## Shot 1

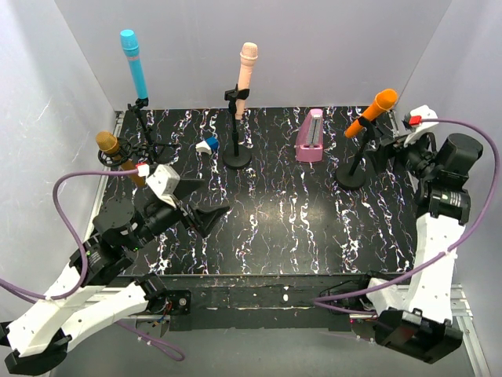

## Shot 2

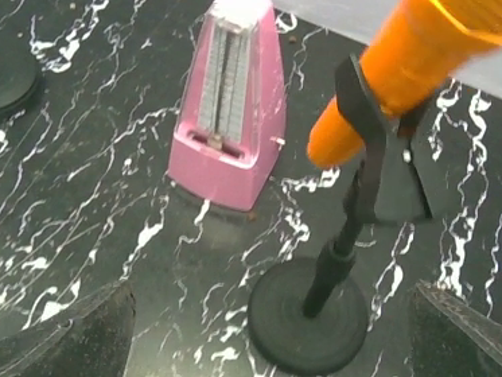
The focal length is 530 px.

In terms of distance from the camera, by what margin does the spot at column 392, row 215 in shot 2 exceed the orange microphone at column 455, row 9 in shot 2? roughly 0.073 m
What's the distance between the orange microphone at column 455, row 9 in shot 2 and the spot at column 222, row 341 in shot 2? roughly 0.363 m
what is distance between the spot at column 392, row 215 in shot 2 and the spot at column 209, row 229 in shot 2 roughly 0.300 m
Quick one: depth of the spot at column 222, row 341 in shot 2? roughly 0.458 m
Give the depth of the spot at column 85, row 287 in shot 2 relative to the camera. roughly 0.473 m
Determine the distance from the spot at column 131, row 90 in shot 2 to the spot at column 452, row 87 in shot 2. roughly 0.377 m
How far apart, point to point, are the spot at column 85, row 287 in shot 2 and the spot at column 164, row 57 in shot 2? roughly 0.284 m
